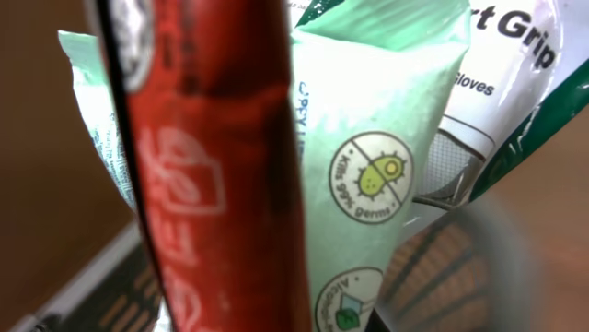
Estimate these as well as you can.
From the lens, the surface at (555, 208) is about 49.4cm away.
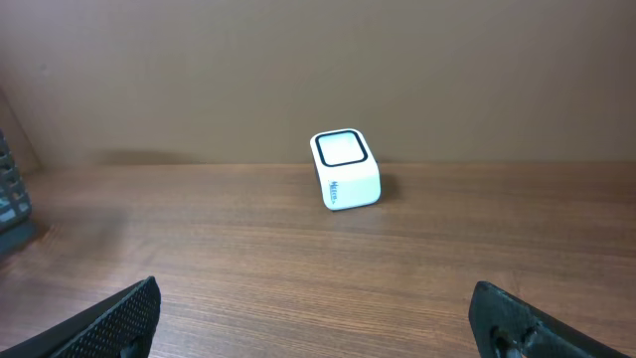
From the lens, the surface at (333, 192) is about 47.6cm away.
